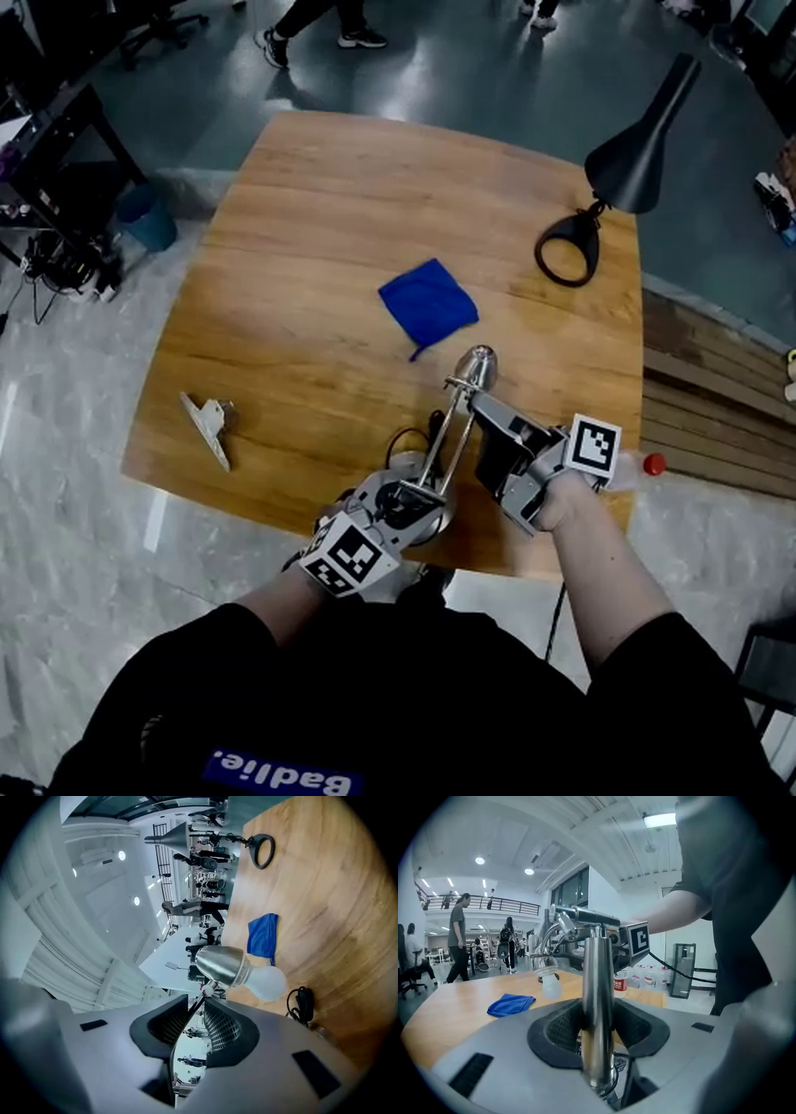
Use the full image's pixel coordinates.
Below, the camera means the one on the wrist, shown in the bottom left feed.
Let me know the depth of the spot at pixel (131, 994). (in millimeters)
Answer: Depth: 2337 mm.
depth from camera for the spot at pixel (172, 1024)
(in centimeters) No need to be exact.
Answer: It's 7 cm away.
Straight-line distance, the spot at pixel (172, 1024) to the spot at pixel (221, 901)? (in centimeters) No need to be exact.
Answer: It comes to 341 cm.
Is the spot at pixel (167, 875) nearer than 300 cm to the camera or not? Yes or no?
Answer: no
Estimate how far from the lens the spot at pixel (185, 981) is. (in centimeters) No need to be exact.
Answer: I'd say 323 cm.
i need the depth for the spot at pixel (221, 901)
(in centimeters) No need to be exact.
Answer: It's about 285 cm away.
